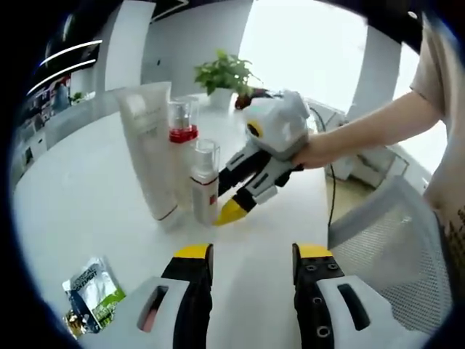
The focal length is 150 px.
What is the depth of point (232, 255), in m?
0.185
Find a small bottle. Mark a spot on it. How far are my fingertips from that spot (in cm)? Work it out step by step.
Where the fingertips would meet: at (244, 238), depth ≈ 12.4 cm
Small bottle: at (205, 182), depth ≈ 16.5 cm
Forward = object depth - fingertip depth = 16.5 - 12.4 = 4.1 cm
Right of the fingertips ≈ -4.4 cm
Down from the fingertips ≈ -4.7 cm
Total distance = sqrt(forward^2 + right^2 + down^2) = sqrt(4.1^2 + (-4.4)^2 + (-4.7)^2) = 7.6 cm
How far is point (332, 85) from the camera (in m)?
1.580
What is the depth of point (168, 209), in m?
0.176
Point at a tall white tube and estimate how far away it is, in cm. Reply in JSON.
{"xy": [149, 153], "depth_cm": 12.2}
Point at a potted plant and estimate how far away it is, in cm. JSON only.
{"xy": [221, 73], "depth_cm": 68.7}
